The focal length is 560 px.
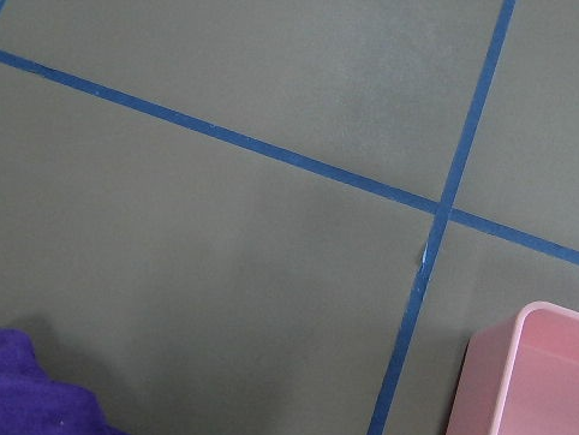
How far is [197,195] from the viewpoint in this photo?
0.43 metres

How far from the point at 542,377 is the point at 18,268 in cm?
38.8

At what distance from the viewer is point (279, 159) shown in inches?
17.12

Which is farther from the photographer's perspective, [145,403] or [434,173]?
[434,173]

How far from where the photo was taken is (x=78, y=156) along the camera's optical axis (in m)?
0.43

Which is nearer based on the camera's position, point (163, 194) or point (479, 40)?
point (163, 194)

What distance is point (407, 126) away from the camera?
0.44 meters

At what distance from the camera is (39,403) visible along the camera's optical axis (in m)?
0.34

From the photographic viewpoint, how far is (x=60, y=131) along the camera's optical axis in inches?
17.22

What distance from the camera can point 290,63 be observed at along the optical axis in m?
0.46

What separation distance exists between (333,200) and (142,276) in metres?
0.15

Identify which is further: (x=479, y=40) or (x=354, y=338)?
(x=479, y=40)

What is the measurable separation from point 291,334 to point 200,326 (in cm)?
6.7

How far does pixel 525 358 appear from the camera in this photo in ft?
1.31

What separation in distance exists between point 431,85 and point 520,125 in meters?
0.08

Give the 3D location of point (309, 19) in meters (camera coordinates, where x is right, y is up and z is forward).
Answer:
(0.017, 0.166, 0.466)

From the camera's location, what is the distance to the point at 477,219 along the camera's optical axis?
0.42m

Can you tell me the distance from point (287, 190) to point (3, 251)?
21.8 centimetres

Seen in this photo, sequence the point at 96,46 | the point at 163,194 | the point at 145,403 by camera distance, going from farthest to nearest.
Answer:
the point at 96,46 → the point at 163,194 → the point at 145,403

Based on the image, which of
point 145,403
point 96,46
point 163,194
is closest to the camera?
point 145,403

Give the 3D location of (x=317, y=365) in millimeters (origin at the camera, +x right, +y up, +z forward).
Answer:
(20, -106, 397)

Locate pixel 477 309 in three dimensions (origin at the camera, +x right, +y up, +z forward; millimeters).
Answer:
(138, -67, 408)

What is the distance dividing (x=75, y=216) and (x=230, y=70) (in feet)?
0.55
